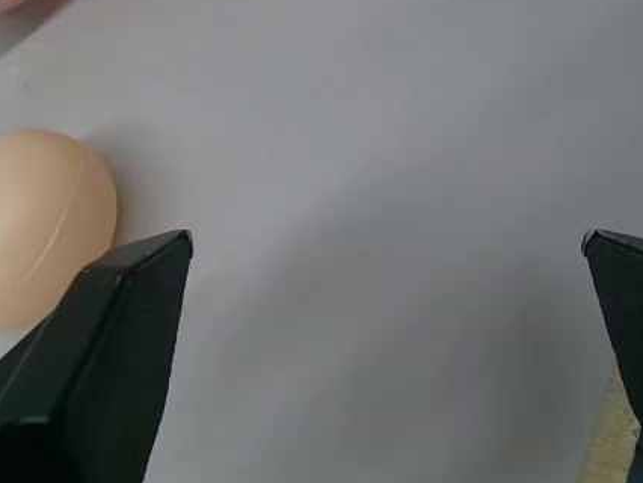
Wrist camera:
Along the camera's viewing axis, the point at x=609, y=296 is 3.8 in out.
Along the camera's viewing axis, the point at x=103, y=162 is 6.4 in out.
Along the camera's viewing axis, the point at x=267, y=163 is 6.1 in out.
Along the camera's viewing axis, the point at x=284, y=142 is 6.1 in out.
